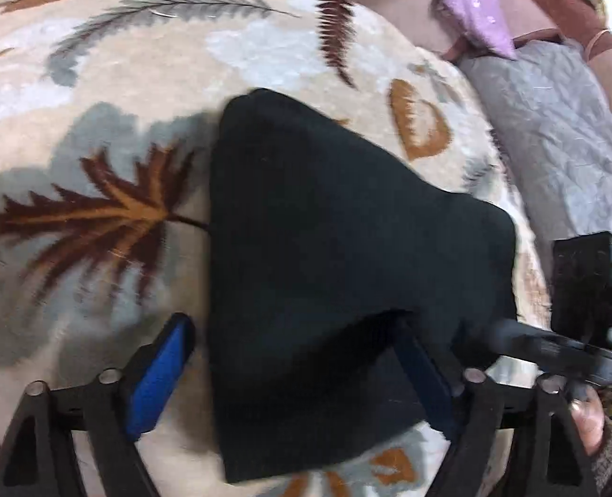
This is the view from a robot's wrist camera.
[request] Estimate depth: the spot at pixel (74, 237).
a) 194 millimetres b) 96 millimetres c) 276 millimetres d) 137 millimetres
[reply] b
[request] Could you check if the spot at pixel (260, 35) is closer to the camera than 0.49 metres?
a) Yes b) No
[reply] a
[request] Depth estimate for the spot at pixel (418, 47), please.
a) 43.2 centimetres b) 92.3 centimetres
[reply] a
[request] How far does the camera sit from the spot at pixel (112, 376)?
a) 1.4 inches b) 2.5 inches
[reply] b
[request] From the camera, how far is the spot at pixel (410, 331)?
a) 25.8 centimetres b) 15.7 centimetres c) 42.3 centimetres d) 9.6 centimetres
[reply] d
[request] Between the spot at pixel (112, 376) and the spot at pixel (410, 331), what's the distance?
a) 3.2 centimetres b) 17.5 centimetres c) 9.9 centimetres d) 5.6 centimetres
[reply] c
